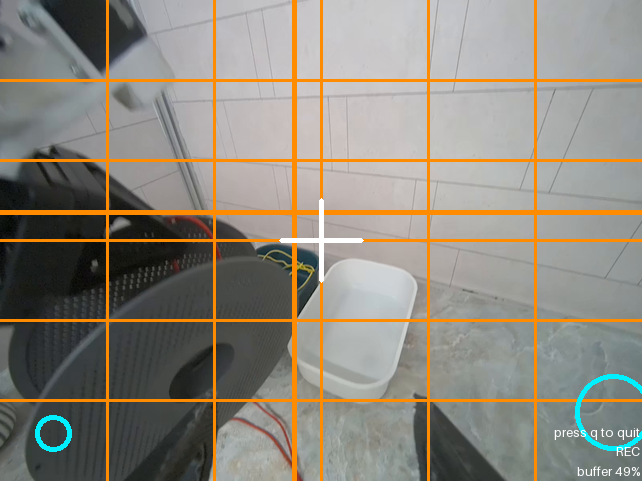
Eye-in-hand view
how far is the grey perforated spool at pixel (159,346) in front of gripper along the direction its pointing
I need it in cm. 6.3 cm
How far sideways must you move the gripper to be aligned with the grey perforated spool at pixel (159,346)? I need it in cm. Left by 9.1 cm
